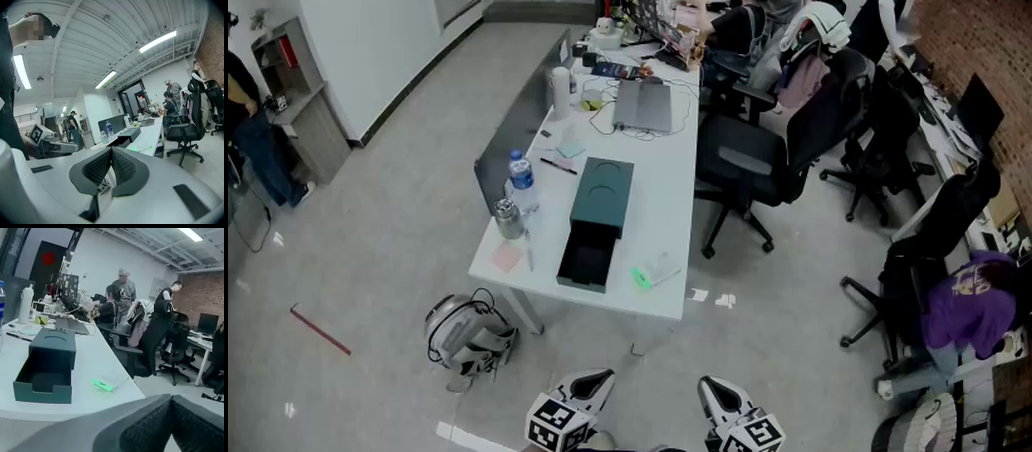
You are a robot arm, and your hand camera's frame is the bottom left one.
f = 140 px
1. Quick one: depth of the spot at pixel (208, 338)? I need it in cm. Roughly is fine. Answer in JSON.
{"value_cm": 217}
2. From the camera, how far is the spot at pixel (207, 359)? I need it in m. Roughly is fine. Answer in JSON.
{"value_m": 1.89}
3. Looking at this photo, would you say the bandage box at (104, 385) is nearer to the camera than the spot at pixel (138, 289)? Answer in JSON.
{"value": true}
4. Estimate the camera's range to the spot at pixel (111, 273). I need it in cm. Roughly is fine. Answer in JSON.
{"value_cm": 375}
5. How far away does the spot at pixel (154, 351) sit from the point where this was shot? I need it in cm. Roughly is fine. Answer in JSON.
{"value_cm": 123}
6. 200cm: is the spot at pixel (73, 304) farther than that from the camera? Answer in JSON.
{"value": false}
